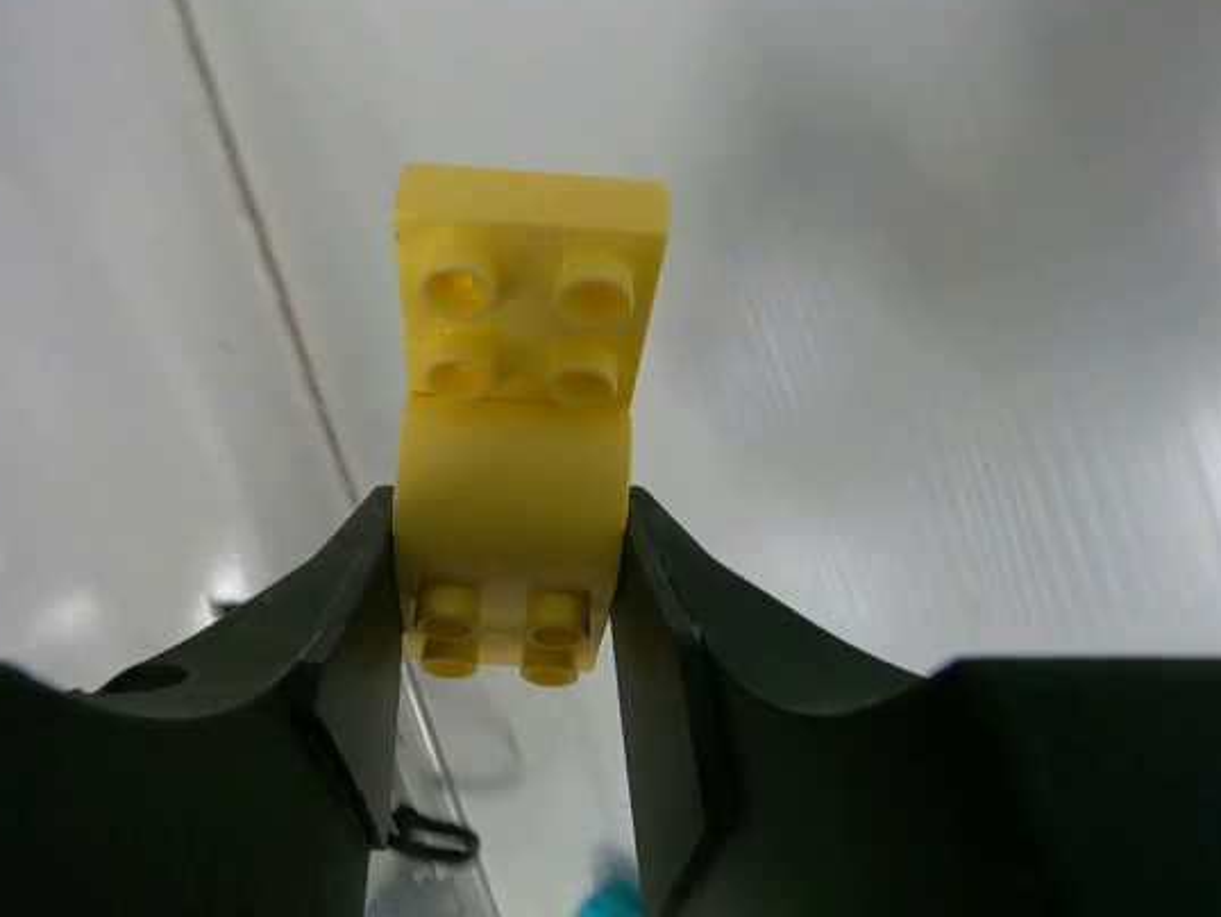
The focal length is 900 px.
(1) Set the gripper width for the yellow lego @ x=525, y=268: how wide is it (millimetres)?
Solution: 31
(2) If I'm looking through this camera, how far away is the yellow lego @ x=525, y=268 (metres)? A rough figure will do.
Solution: 0.10
